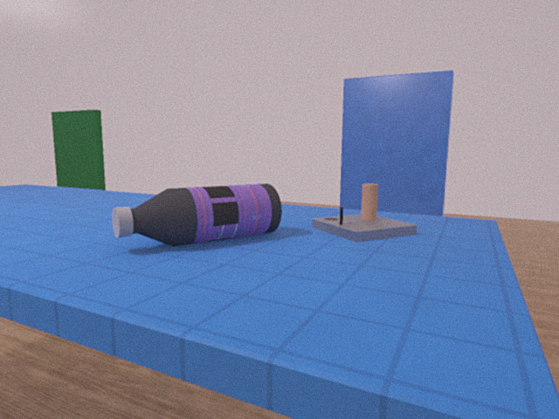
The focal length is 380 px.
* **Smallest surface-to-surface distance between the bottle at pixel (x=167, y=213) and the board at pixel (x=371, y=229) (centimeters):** 6.6
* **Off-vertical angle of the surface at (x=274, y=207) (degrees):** 11
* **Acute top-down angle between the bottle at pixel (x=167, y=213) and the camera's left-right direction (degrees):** 36
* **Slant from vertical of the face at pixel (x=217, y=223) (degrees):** 12
